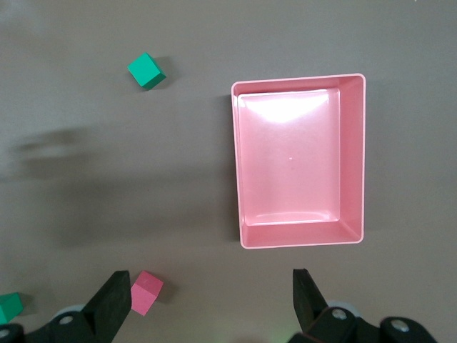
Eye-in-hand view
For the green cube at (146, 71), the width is 5 centimeters.
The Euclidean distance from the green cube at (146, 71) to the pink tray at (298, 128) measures 33 centimeters.
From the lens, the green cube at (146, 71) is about 54 centimeters away.
